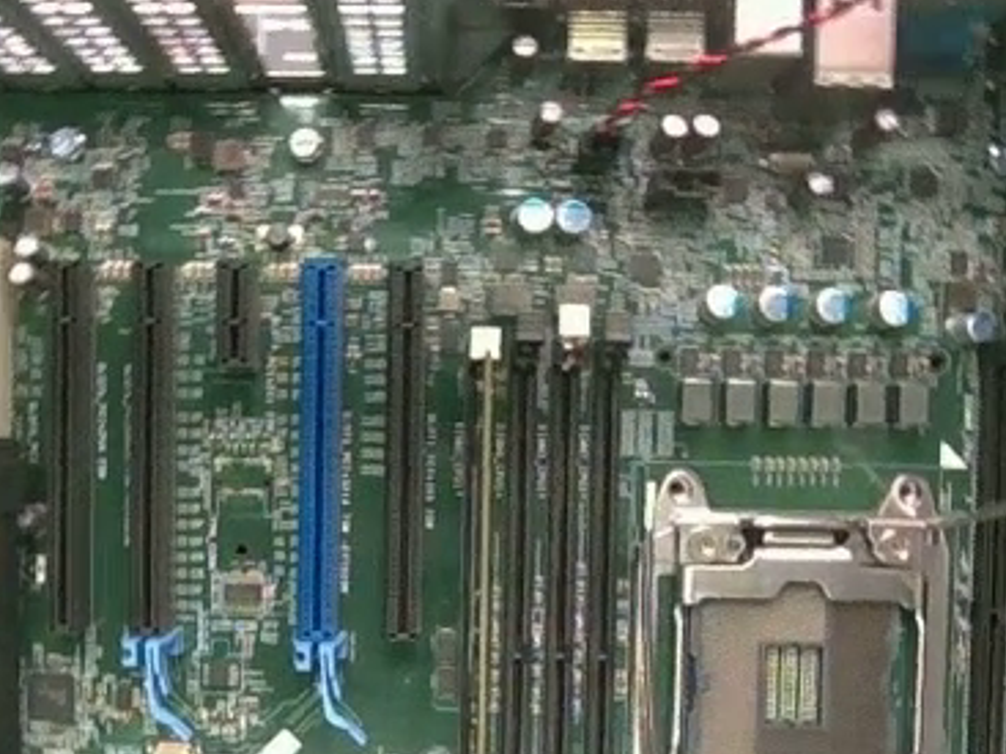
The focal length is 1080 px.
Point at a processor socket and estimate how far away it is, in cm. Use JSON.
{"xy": [801, 626], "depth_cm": 26.5}
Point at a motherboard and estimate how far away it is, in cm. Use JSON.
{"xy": [503, 423], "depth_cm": 26.7}
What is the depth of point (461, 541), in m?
0.269
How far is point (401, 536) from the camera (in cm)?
26.2
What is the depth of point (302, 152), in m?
0.266
